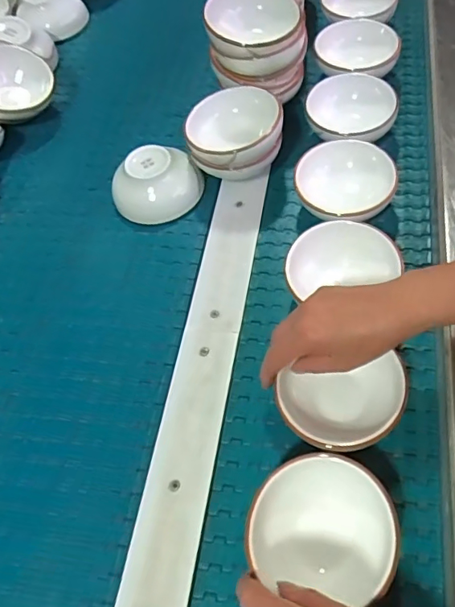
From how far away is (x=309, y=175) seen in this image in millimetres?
550

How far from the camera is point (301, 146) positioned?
0.615 m

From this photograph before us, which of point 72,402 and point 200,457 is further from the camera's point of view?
point 72,402

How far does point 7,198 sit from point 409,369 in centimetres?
51.7

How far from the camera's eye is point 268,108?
57.7 cm

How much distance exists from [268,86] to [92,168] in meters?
0.244

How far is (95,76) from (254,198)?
1.141 feet

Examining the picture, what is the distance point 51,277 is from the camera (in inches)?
23.27

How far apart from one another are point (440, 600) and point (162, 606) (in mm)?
210

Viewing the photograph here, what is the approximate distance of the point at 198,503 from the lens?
0.443 m

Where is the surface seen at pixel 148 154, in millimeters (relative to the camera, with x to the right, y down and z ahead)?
(-87, -171, 591)

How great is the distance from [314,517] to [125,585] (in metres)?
0.157

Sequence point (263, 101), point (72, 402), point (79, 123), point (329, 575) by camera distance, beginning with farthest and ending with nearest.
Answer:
point (79, 123)
point (263, 101)
point (72, 402)
point (329, 575)

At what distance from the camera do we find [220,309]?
530 mm

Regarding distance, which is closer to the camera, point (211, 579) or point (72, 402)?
point (211, 579)

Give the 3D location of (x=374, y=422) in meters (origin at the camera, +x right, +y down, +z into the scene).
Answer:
(0.126, 0.101, 0.426)

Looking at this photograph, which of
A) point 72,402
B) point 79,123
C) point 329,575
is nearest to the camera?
point 329,575

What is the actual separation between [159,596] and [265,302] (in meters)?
0.268

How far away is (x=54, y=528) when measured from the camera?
1.507ft

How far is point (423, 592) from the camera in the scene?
1.231ft

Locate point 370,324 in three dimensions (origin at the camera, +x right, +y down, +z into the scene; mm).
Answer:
(111, 16, 381)

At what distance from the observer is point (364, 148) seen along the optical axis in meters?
0.545

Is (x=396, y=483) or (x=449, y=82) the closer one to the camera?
(x=396, y=483)
